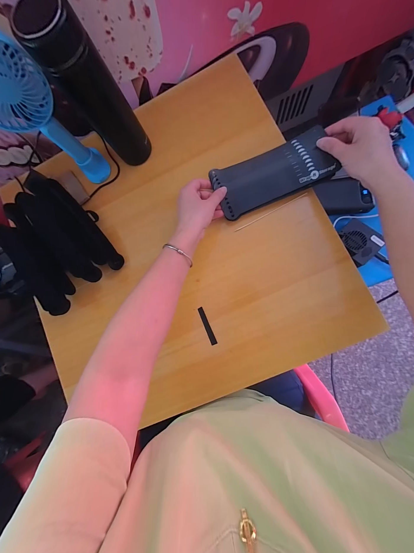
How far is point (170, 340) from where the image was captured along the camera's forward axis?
1.241 ft

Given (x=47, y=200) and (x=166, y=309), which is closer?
(x=166, y=309)

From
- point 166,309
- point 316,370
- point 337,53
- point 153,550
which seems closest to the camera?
point 153,550

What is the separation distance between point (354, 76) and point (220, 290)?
1212mm

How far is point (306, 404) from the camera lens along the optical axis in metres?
0.449

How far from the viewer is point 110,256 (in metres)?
0.379

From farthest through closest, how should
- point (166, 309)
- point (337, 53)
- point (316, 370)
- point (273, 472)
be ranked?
1. point (316, 370)
2. point (337, 53)
3. point (166, 309)
4. point (273, 472)

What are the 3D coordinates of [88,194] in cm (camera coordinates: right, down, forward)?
(-25.2, -17.3, 42.5)

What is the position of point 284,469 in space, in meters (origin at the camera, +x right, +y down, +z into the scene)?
(0.071, 0.175, 0.182)

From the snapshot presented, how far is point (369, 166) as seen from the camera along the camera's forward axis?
10.75 inches

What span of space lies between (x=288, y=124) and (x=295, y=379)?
3.145 ft

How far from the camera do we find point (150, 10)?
13.14 inches

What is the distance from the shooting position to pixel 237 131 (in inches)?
16.09

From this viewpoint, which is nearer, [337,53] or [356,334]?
[356,334]

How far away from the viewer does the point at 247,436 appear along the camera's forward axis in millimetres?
217

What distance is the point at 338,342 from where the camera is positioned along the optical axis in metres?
0.335

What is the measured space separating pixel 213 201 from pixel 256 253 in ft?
0.397

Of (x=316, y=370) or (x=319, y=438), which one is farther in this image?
(x=316, y=370)

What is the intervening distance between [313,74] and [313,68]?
0.051ft

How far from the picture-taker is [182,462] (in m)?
0.199

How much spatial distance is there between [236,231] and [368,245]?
0.268 meters

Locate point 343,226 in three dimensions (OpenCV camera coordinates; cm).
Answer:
(29.2, -10.6, 42.7)

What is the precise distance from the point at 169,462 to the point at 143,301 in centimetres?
17.1
